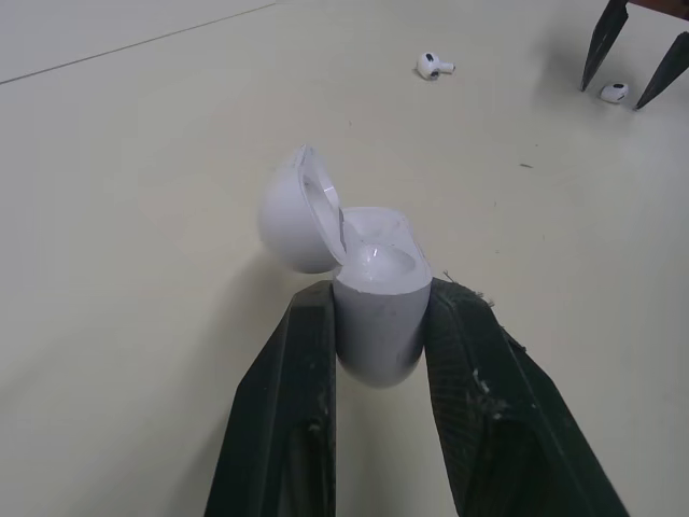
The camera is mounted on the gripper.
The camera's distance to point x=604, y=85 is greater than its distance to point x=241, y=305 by 0.185 metres.
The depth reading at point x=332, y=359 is 0.069 metres.
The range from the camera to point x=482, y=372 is 0.064 metres.
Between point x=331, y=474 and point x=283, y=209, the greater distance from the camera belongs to point x=283, y=209.
